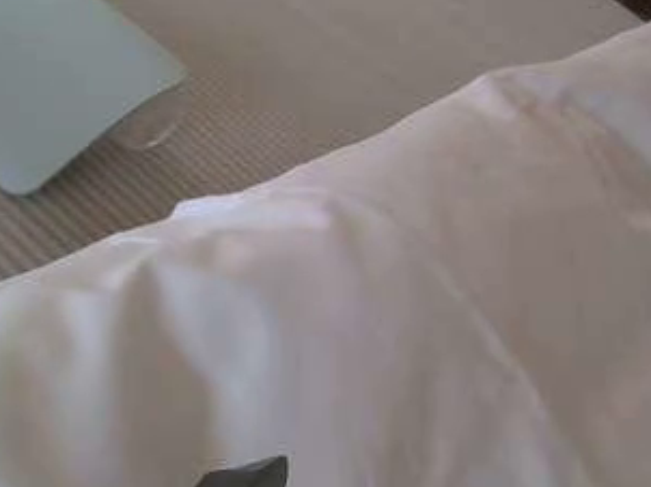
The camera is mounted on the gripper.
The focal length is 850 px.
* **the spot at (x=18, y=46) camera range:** 597 millimeters.
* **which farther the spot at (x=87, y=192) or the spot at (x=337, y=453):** The spot at (x=87, y=192).
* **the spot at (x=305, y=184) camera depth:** 344 millimeters.
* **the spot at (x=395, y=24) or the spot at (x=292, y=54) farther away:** The spot at (x=395, y=24).
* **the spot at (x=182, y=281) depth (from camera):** 265 millimeters.
